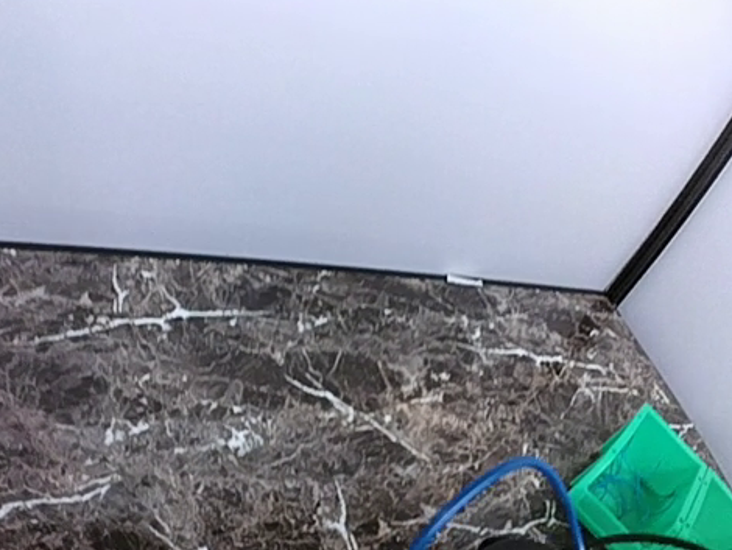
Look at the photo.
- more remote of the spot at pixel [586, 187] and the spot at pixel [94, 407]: The spot at pixel [586, 187]
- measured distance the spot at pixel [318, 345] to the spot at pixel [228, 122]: 26 centimeters
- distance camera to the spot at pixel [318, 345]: 58 centimeters
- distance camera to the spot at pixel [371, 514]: 45 centimeters
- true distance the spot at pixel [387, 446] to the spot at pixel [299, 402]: 10 centimeters
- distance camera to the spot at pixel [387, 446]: 51 centimeters
